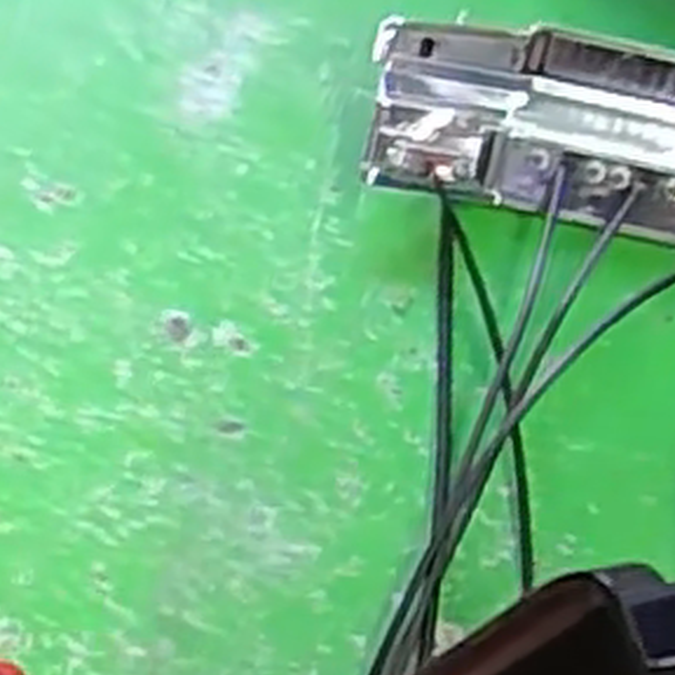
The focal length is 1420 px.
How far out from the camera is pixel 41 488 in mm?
260

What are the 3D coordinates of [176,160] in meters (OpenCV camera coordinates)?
(-0.034, -0.037, 0.296)

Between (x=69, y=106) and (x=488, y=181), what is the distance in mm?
90

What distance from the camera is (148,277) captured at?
28.3cm

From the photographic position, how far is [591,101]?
0.977 feet

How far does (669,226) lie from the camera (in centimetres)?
29.0

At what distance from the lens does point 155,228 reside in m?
0.288

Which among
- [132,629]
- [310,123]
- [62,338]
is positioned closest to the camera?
[132,629]

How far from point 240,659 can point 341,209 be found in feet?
0.312

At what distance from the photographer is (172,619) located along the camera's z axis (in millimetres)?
250

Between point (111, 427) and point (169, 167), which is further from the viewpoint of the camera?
point (169, 167)

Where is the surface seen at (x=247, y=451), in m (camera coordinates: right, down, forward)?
(-0.017, 0.021, 0.266)

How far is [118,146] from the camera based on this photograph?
0.295 m

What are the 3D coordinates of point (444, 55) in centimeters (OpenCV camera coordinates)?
(2.2, -5.8, 29.2)

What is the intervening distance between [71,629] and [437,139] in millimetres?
119

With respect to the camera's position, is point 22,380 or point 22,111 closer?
point 22,380

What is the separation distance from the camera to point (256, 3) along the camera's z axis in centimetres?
31.7

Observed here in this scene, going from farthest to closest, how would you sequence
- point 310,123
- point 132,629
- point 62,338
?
1. point 310,123
2. point 62,338
3. point 132,629

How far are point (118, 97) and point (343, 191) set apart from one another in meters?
0.053

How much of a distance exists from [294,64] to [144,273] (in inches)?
2.42

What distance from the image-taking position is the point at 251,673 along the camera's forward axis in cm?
24.8

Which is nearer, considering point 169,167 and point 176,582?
point 176,582
